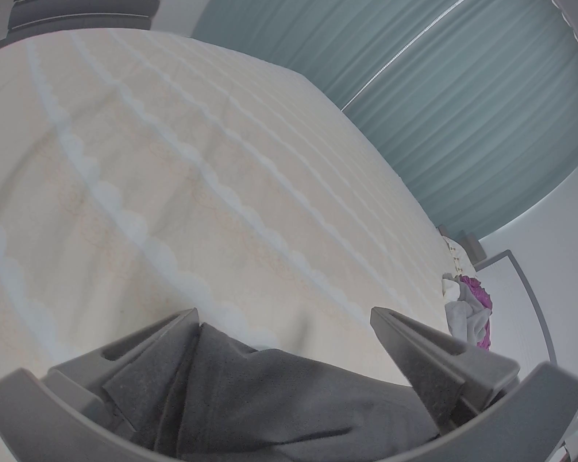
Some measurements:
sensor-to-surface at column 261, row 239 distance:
158 mm
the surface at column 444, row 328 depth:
374 mm
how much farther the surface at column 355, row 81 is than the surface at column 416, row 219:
363 mm
